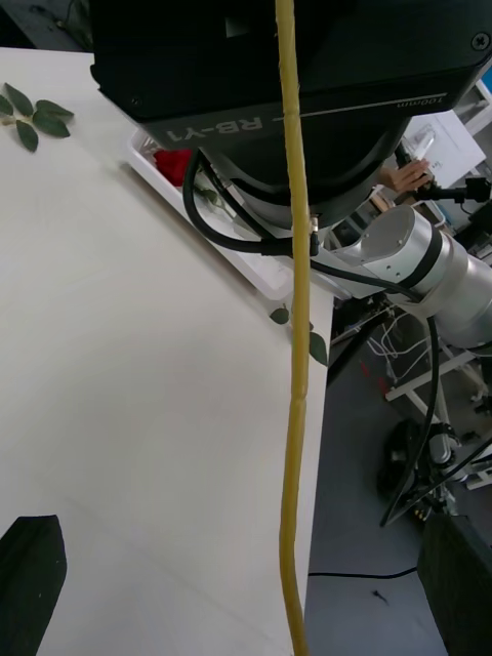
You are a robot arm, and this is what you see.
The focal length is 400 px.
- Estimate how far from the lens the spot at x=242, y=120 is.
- Roughly 4.7 inches.
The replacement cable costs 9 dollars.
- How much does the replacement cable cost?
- The replacement cable costs 9 dollars.
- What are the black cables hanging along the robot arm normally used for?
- Carrying power or signals
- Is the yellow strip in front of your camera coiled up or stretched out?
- The yellow strip is stretched out.
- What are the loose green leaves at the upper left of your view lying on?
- A white tabletop
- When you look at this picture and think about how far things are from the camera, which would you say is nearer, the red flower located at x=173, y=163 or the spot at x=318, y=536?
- The red flower located at x=173, y=163.
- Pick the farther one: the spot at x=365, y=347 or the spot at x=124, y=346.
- The spot at x=365, y=347.
